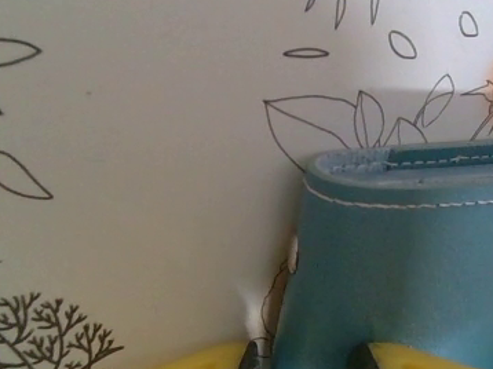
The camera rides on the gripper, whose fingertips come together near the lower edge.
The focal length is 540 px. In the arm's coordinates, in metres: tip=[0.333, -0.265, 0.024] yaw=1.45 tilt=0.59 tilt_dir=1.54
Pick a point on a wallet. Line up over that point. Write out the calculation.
Wallet: pixel (448, 251)
Where the gripper would land: (311, 366)
Gap right in the picture ≈ 0.021 m
Gap up in the picture ≈ 0.021 m
Picture right, in the arm's axes = (cos(yaw), sin(yaw)) = (cos(1.45), sin(1.45)) = (0.121, 0.993)
Picture up, in the arm's axes = (-sin(yaw), cos(yaw)) = (-0.993, 0.121)
Move = gap right × picture right + gap up × picture up = 0.021 × (0.121, 0.993) + 0.021 × (-0.993, 0.121) = (-0.018, 0.023) m
Goal = tip + move = (0.333, -0.265) + (-0.018, 0.023) = (0.315, -0.242) m
Length of the move = √((-0.018)² + 0.023²) = 0.029 m
Already lined up (within 0.02 m)? 0.029 ≥ 0.02, so no
